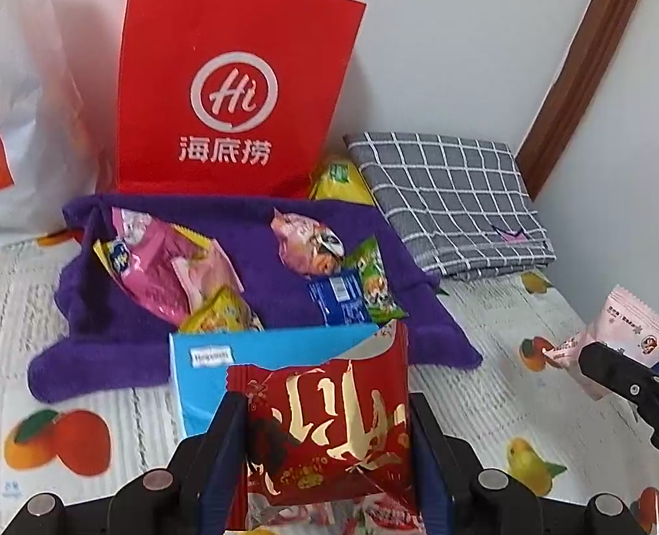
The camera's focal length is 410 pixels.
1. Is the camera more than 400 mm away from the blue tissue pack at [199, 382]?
no
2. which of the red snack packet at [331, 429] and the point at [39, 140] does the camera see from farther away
Farther: the point at [39, 140]
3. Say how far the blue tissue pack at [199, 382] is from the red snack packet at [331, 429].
I'd say 154 mm.
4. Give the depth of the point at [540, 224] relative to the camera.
633 mm or so.
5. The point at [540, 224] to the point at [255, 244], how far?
Roughly 492 mm.
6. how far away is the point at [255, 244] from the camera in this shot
That's 426 mm.
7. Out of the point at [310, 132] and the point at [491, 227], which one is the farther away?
The point at [491, 227], by depth.
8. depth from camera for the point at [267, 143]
407 mm, roughly.
